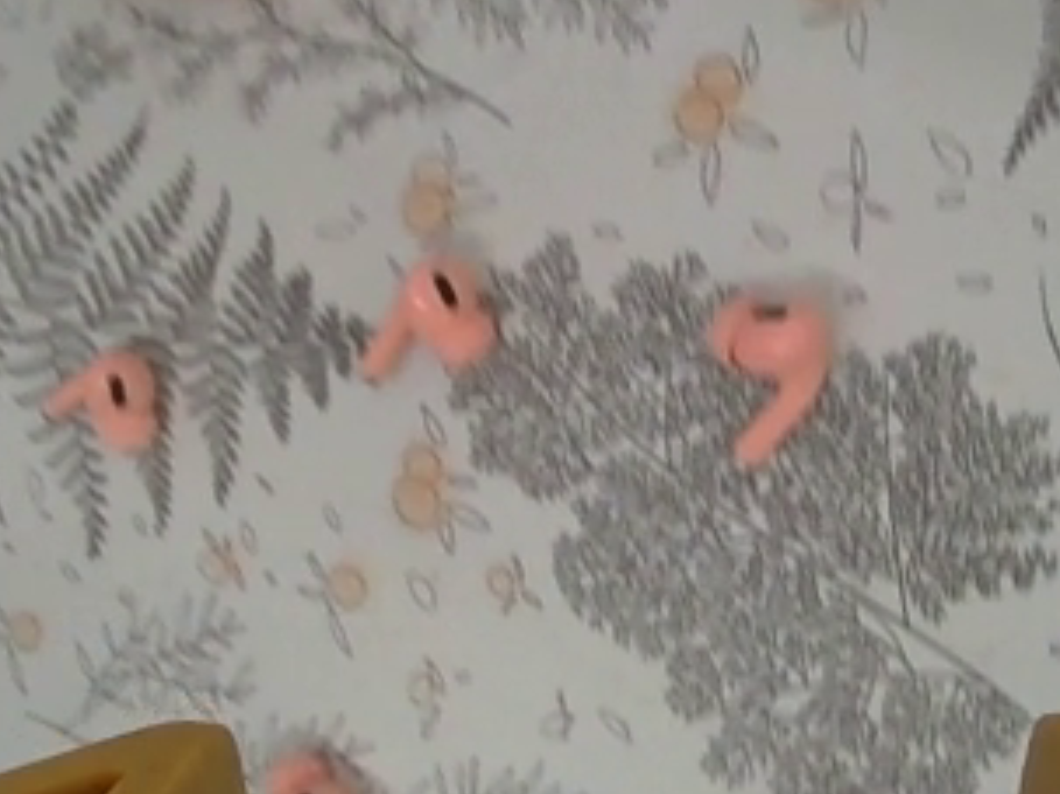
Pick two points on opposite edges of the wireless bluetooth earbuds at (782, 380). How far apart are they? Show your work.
Real size ≈ 2.5 cm
Edge pixels: (764, 297), (793, 430)
Size in pixels = sqrt((793 - 764)^2 + (430 - 297)^2) = 136 px
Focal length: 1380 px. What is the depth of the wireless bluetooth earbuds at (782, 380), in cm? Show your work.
Distance = focal length * real size / size in pixels = 1380 * 2.5 / 136 = 25.4 cm
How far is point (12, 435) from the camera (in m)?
0.324
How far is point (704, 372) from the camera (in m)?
0.260
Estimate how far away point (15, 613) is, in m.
0.319
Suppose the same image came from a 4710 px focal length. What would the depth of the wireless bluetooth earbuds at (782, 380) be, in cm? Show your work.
Distance = focal length * real size / size in pixels = 4710 * 2.5 / 136 = 86.6 cm
